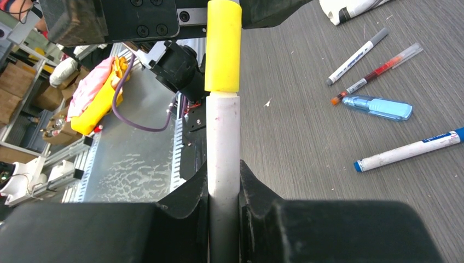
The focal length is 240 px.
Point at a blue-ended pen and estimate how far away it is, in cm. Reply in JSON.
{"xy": [407, 150], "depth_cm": 28.7}
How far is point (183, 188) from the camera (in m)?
0.094
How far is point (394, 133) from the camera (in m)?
0.313
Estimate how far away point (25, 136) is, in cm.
335.1
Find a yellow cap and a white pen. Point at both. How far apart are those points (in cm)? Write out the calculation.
Yellow cap: at (222, 46), depth: about 8.0 cm
White pen: at (223, 137), depth: about 8.4 cm
Offset in the image plane: about 3.1 cm
Depth offset = 8.4 - 8.0 = 0.4 cm
Total distance = sqrt(offset in the image plane^2 + depth offset^2) = sqrt(3.1^2 + 0.4^2) = 3.1 cm
